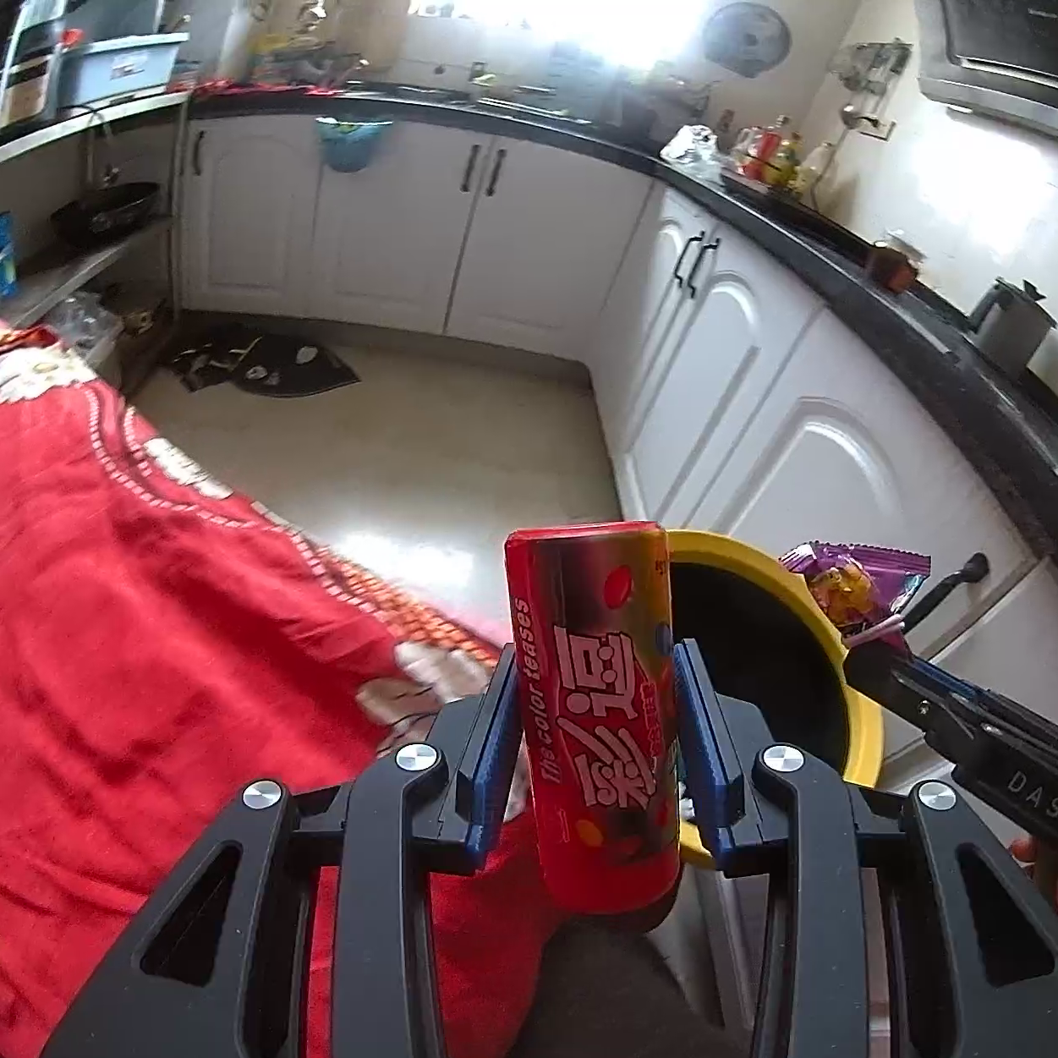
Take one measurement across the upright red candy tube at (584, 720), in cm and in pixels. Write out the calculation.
Real span ≈ 3.0 cm
Edges: (524, 725), (673, 713)
Apparent span = √((673 - 524)² + (725 - 713)²) = 149 px
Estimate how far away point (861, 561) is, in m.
0.181
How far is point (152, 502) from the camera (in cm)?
21.2
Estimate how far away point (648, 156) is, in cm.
102.0
